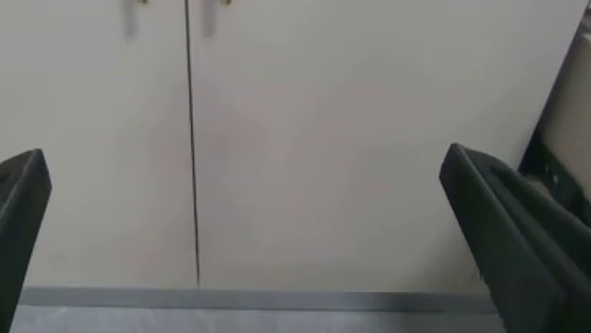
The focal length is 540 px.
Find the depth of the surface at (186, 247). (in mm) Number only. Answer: 771
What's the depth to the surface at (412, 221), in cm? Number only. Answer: 77.4
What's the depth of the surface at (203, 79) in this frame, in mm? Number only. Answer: 605
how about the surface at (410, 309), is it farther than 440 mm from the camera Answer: Yes.
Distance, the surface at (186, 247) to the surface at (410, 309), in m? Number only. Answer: 0.448
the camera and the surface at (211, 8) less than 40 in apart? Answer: Yes.
